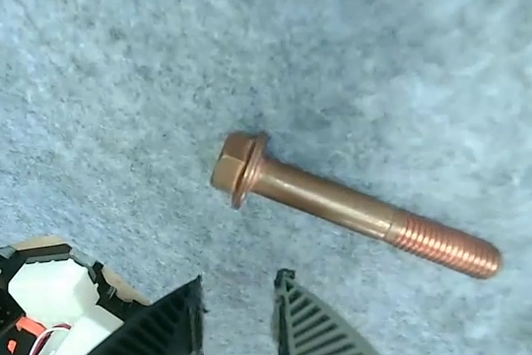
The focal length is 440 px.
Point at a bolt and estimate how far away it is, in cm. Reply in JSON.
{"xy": [350, 203], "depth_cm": 11.7}
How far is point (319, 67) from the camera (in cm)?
9.8
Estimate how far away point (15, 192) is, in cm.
18.7
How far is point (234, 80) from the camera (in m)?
0.108
